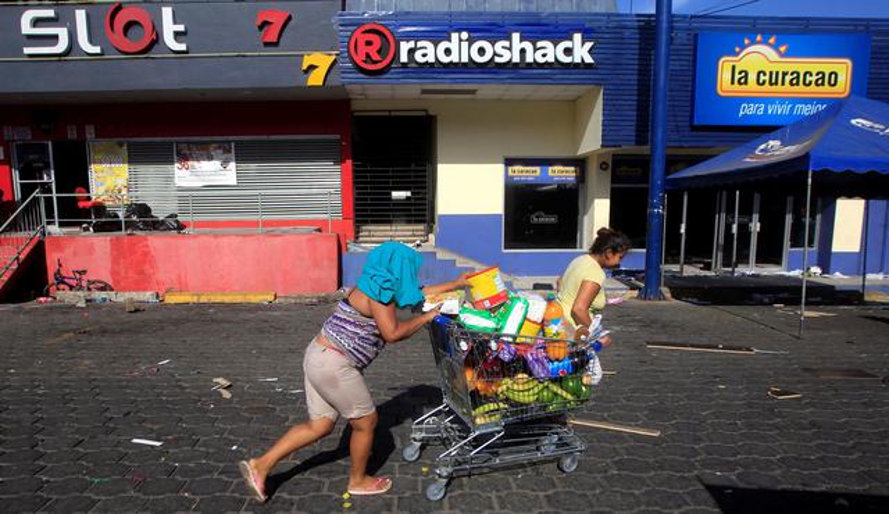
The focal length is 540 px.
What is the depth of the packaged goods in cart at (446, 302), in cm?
314.5
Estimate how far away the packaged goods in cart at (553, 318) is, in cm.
343.4
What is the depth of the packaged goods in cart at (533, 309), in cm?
332.4
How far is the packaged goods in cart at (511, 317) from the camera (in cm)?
327.0
